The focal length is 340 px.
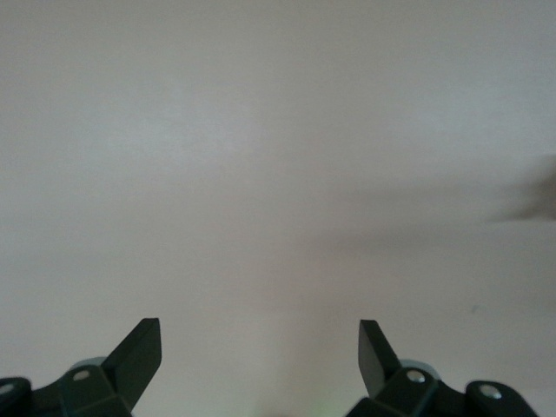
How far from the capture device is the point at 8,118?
609mm

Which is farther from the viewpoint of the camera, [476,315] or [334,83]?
[476,315]

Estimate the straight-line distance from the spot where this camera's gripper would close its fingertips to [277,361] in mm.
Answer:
563

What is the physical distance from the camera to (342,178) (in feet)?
2.003

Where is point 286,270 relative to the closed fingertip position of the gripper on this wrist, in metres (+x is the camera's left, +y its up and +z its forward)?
(-0.021, -0.049, 0.478)

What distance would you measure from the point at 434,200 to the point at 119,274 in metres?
0.614

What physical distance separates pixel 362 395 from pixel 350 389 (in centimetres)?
2.9

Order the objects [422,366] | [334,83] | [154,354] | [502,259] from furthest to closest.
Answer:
[422,366] → [502,259] → [334,83] → [154,354]

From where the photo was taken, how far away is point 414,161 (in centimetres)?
60.2

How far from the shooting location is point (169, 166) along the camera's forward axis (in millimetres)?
616

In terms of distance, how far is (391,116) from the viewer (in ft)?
1.937

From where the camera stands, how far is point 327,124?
0.596m

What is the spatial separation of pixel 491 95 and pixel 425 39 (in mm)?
151

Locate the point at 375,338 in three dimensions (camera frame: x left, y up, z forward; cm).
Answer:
(-3.7, -4.9, 13.1)

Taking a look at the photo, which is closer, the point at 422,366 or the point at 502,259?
the point at 502,259

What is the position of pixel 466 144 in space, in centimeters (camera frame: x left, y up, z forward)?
(-32.9, 12.0, 59.4)

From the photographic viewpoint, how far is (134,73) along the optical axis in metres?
0.590

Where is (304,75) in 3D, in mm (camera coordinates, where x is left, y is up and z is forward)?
(-41, 238, 583)

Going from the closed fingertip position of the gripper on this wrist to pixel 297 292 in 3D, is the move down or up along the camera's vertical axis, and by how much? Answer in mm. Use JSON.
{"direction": "down", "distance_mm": 92}

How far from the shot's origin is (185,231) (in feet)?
2.086

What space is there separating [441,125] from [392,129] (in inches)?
3.42

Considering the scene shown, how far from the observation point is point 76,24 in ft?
1.901

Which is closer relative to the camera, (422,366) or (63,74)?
(63,74)

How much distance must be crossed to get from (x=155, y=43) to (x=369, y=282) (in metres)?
0.579

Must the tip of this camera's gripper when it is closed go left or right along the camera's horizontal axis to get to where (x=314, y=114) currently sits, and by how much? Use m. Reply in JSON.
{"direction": "right", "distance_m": 0.069}

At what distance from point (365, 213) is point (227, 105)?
0.316 meters

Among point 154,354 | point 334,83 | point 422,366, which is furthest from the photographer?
point 422,366
